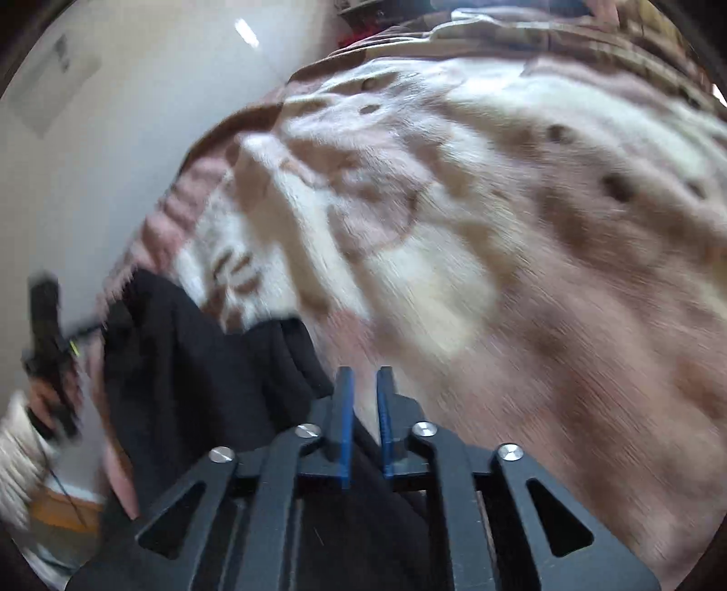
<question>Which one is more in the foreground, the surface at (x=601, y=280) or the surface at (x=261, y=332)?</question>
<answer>the surface at (x=601, y=280)</answer>
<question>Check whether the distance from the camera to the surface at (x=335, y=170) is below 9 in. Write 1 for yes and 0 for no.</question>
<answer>0</answer>
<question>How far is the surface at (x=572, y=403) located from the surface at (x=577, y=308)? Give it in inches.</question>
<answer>2.4 in</answer>
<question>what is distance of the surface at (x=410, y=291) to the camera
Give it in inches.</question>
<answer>7.9 in</answer>
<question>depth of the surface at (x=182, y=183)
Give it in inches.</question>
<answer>18.5 in</answer>
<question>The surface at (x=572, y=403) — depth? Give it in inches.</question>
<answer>4.6 in</answer>
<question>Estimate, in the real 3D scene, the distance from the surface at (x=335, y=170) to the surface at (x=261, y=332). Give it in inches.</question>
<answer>8.2 in</answer>
